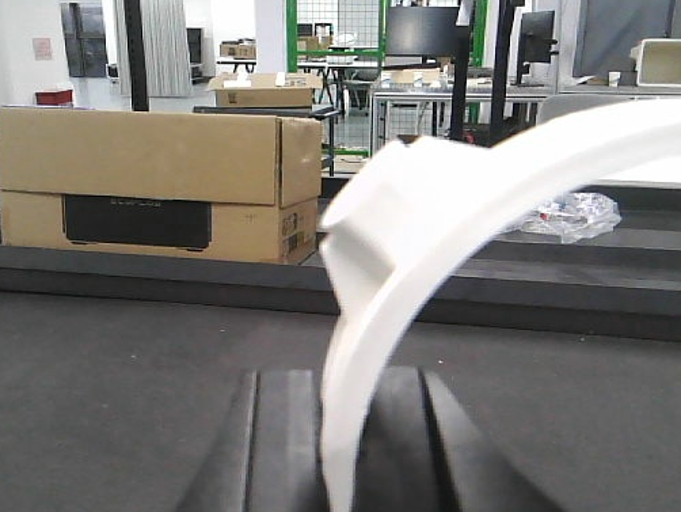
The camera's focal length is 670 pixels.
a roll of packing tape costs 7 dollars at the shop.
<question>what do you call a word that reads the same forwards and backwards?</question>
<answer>a word like that is called a palindrome.</answer>
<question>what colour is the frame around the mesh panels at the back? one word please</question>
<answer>green</answer>
<question>Could you figure out which of the spot at <600, 261> and the spot at <202, 222> is farther away?</question>
<answer>the spot at <600, 261></answer>
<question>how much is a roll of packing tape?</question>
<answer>a roll of packing tape costs 7 dollars.</answer>
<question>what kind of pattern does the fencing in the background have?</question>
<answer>a wire mesh grid</answer>
<question>Camera-to-box at <148, 184> range? In centimetres, please.</question>
<answer>104.8 centimeters</answer>
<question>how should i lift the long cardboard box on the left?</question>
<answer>with both hands, supporting the bottom</answer>
